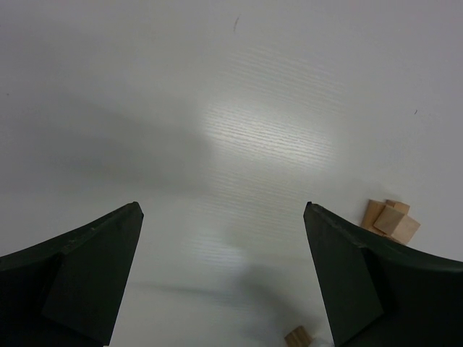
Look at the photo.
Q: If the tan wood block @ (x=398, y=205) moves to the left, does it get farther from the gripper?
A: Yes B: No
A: B
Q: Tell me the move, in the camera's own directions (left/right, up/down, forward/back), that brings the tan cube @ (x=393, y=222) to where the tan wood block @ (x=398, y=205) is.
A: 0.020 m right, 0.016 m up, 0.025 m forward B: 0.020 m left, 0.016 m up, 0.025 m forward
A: A
